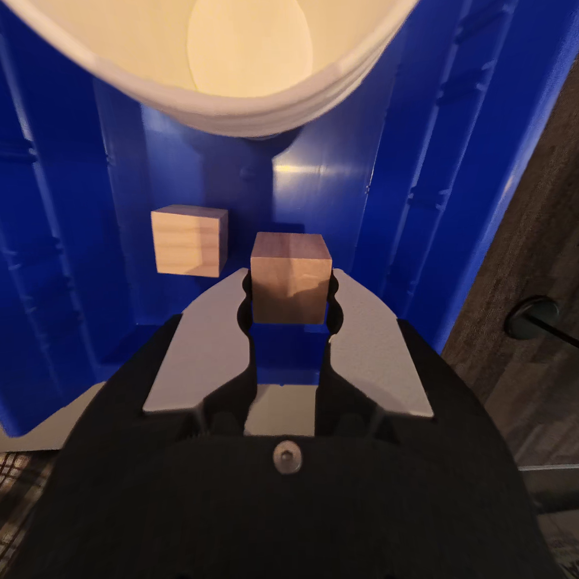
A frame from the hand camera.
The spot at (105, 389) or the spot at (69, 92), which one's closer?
the spot at (105, 389)

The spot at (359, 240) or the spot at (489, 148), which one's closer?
the spot at (489, 148)

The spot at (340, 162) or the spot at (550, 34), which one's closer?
the spot at (550, 34)

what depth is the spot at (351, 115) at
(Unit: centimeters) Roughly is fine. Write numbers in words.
sixteen centimetres

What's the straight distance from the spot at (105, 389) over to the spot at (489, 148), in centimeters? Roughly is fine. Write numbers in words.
sixteen centimetres

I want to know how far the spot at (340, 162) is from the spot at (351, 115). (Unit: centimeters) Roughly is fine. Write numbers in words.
three centimetres

